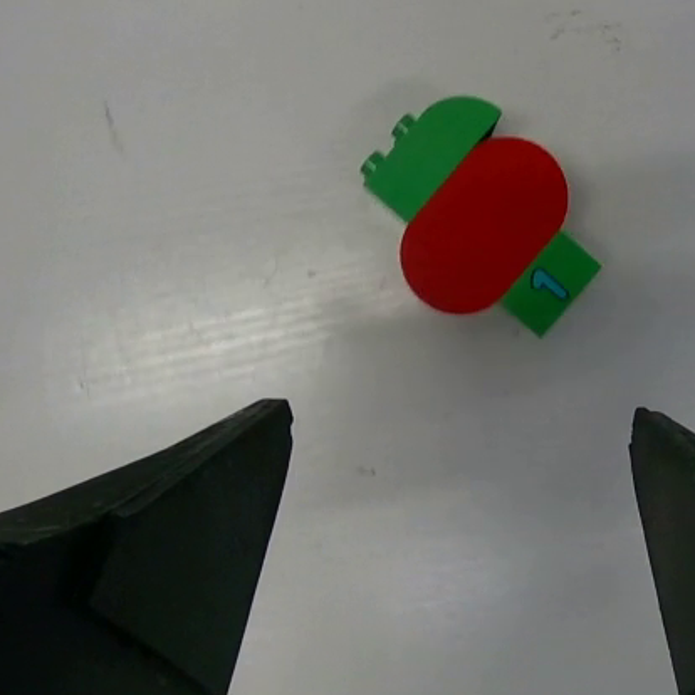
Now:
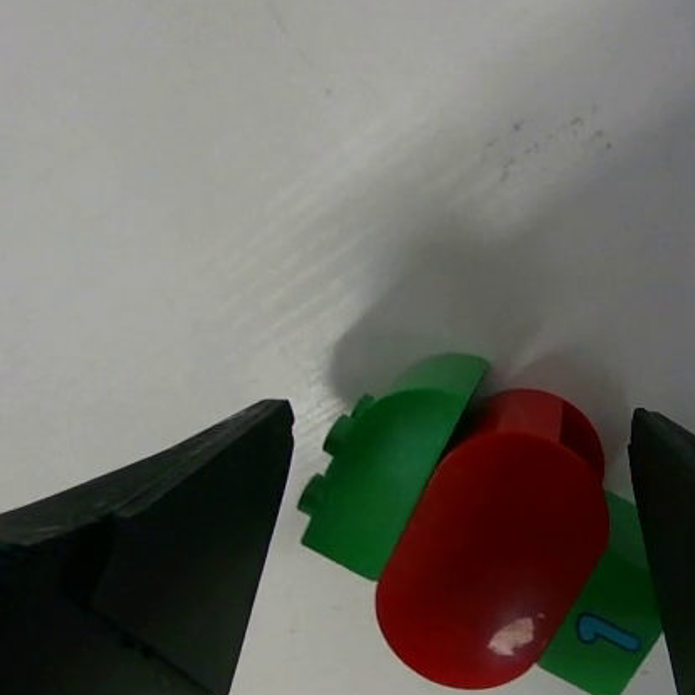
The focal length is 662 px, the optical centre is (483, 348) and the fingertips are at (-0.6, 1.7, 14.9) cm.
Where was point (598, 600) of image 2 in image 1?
[549, 259]
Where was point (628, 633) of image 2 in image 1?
[561, 285]
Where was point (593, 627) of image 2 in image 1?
[541, 278]
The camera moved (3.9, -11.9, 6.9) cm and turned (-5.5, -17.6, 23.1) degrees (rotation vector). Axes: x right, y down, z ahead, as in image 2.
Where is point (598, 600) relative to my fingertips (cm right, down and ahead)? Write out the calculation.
In image 1: (549, 259)
Lens distortion: small
With the camera's turn undone = (549, 259) rotated by (5.5, 17.6, -23.1) degrees = (706, 122)
Shift in y = 122 - 600 = -478 px
Pixels from centre = 122 - 348 = -226 px
Depth = (focal length × move down - pixels from centre × move ahead) / shift = (662 × (-11.9) - (-226) × 6.9) / (-478) = (-7877.8 - (-1559.4)) / (-478) = -6318.4 / (-478) = 13.2 cm
Right of the camera = (x - centre x) × depth / focal length = (598 - 483) × 13.2 / 662 = 2.3 cm
Down from the camera = (y - centre y) × depth / focal length = (600 - 348) × 13.2 / 662 = 5.0 cm
Offset = (right, down, depth) - fingertips = (2.3, 5.0, 13.2) - (-0.6, 1.7, 14.9) = (2.9, 3.3, -1.7) cm
Between the fingers? maybe
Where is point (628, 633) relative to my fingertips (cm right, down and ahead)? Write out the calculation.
In image 1: (561, 285)
Lens distortion: small
With the camera's turn undone = (561, 285) rotated by (5.5, 17.6, -23.1) degrees = (730, 142)
Shift in y = 142 - 633 = -491 px
Pixels from centre = 142 - 348 = -206 px
Depth = (focal length × move down - pixels from centre × move ahead) / shift = (662 × (-11.9) - (-206) × 6.9) / (-491) = (-7877.8 - (-1421.4)) / (-491) = -6456.4 / (-491) = 13.1 cm
Right of the camera = (x - centre x) × depth / focal length = (628 - 483) × 13.1 / 662 = 2.9 cm
Down from the camera = (y - centre y) × depth / focal length = (633 - 348) × 13.1 / 662 = 5.6 cm
Offset = (right, down, depth) - fingertips = (2.9, 5.6, 13.1) - (-0.6, 1.7, 14.9) = (3.5, 3.9, -1.8) cm
Between the fingers? maybe
